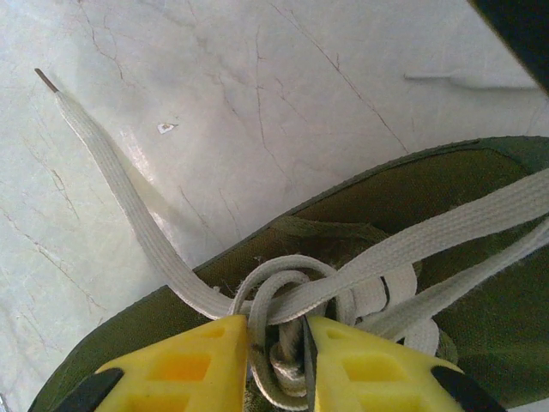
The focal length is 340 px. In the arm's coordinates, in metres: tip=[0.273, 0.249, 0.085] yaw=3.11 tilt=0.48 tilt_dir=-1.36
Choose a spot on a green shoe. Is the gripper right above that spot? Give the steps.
Green shoe: at (494, 330)
Where the gripper would land: (277, 329)
Offset right in the image ≈ 0.073 m
Offset up in the image ≈ -0.009 m
Image right, in the arm's axes = (cos(yaw), sin(yaw)) = (cos(3.11), sin(3.11)) = (-1.000, 0.032)
Image up, in the arm's axes = (-sin(yaw), cos(yaw)) = (-0.032, -1.000)
Move = offset right × image right + offset up × image up = 0.073 × (-1.000, 0.032) + (-0.009) × (-0.032, -1.000) = (-0.073, 0.011) m
New position = tip + move = (0.273, 0.249) + (-0.073, 0.011) = (0.200, 0.260) m
Length of the move = √((-0.073)² + 0.011²) = 0.074 m
Lined up (within 0.02 m)? 0.074 ≥ 0.02, so no
